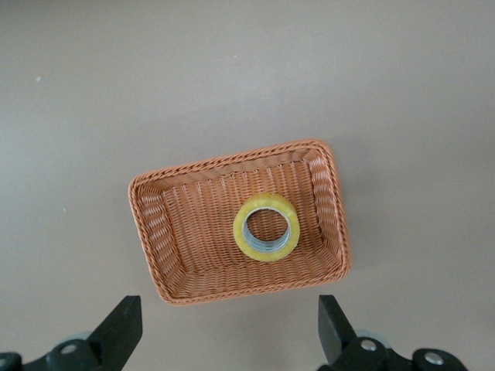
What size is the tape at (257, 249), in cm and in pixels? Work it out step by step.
Actual span ≈ 11.6 cm
Edge pixels: (266, 193), (266, 261)
Apparent span = 261 - 193 = 68 px
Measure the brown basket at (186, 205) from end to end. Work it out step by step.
Actual span ≈ 34.4 cm
Edge pixels: (142, 245), (342, 205)
Apparent span = √((342 - 142)² + (245 - 205)²) = 204 px
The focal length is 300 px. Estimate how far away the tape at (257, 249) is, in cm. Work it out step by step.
Depth = focal length · actual span / apparent span = 300 · 11.6 / 68 = 51.2 cm
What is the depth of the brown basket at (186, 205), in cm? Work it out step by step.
Depth = focal length · actual span / apparent span = 300 · 34.4 / 204 = 50.6 cm
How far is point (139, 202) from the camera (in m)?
0.51
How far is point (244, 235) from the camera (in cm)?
51.4
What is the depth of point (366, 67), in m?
0.49
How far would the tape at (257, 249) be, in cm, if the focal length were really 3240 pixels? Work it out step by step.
Depth = focal length · actual span / apparent span = 3240 · 11.6 / 68 = 552.7 cm
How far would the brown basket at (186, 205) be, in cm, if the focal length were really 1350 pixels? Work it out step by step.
Depth = focal length · actual span / apparent span = 1350 · 34.4 / 204 = 227.6 cm
